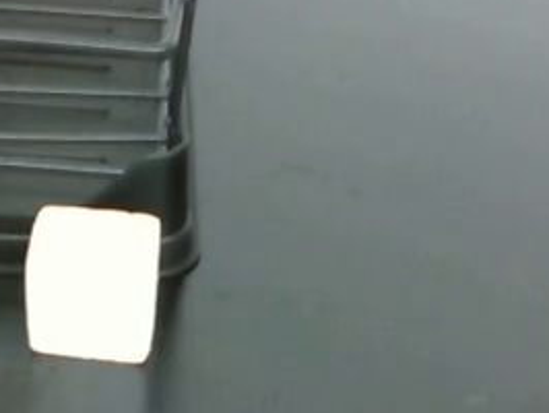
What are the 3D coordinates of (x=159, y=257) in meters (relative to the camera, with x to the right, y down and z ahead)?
(-0.035, 0.015, 0.387)

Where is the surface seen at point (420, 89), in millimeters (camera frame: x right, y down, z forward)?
(56, -44, 498)

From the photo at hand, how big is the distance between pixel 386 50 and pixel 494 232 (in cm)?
11.9

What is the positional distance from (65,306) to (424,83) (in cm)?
20.3

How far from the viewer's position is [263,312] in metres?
0.380

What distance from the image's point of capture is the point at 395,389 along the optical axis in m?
0.362

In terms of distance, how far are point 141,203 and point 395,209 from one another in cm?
9.1

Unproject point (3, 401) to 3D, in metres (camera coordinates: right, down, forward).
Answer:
(-0.074, 0.053, 0.336)

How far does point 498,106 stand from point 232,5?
11.9cm

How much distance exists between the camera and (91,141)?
42.7 centimetres

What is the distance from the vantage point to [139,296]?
0.354 m

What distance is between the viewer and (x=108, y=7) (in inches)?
20.30

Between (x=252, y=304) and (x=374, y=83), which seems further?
(x=374, y=83)

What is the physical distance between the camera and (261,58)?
0.502 metres

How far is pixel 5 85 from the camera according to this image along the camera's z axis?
1.469 feet

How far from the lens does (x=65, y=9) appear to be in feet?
1.642

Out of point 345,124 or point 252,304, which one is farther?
point 345,124

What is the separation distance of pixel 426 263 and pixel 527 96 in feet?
0.396

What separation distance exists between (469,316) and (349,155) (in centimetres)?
8.8

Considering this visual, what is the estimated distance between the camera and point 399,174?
1.473ft
